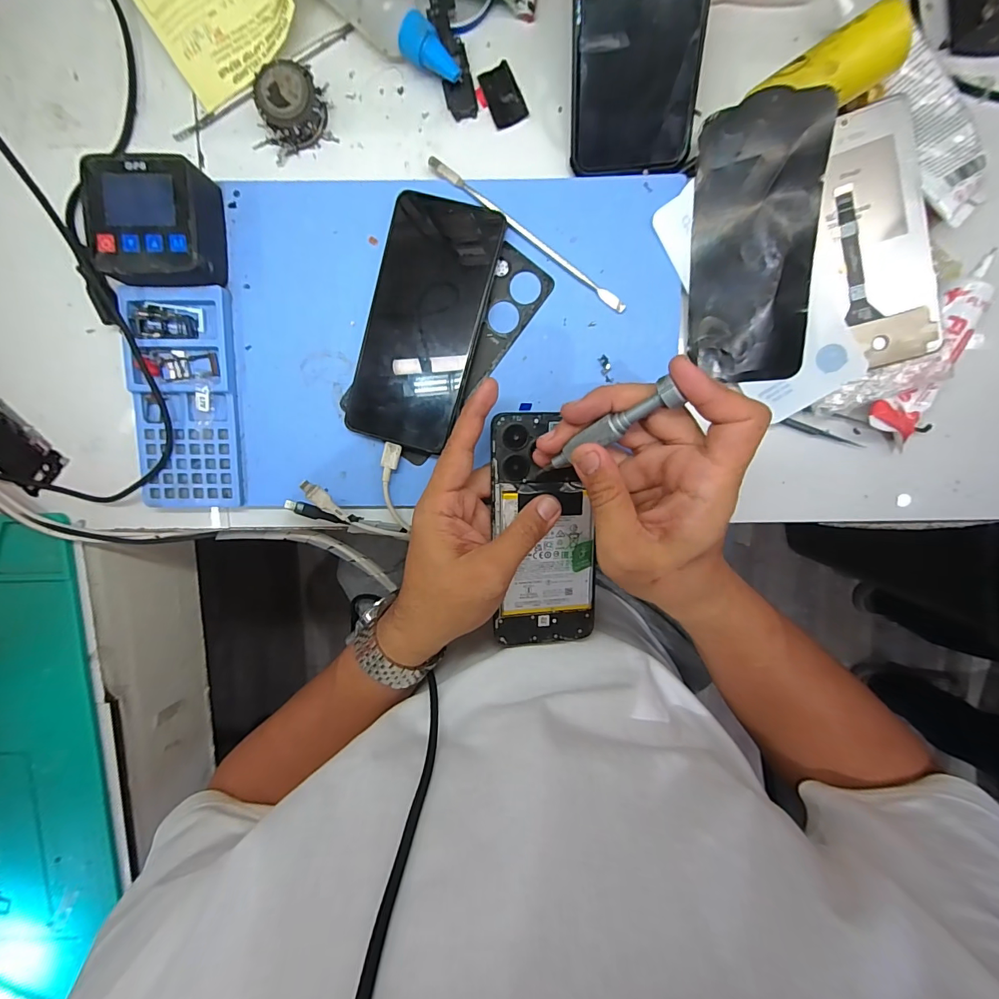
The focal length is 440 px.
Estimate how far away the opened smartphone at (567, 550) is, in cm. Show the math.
Edges: (541, 412), (545, 643)
Real size across the view ≈ 16.1 cm
Size in the image = sqrt((545 - 541)^2 + (643 - 412)^2) = 231 px
Depth = focal length * real size / size in the image = 440 * 16.1 / 231 = 30.7 cm
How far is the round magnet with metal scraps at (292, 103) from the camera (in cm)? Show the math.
Edges: (278, 59), (303, 150)
Real size across the view ≈ 6.2 cm
Size in the image = sqrt((303 - 278)^2 + (150 - 59)^2) = 94 px
Depth = focal length * real size / size in the image = 440 * 6.2 / 94 = 29.0 cm
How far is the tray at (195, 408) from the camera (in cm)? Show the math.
Edges: (173, 288), (190, 509)
Real size across the view ≈ 15.4 cm
Size in the image = sqrt((190 - 173)^2 + (509 - 288)^2) = 222 px
Depth = focal length * real size / size in the image = 440 * 15.4 / 222 = 30.5 cm
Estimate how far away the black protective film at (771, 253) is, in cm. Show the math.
Edges: (774, 86), (730, 383)
Real size across the view ≈ 19.6 cm
Size in the image = sqrt((774 - 730)^2 + (383 - 86)^2) = 300 px
Depth = focal length * real size / size in the image = 440 * 19.6 / 300 = 28.7 cm
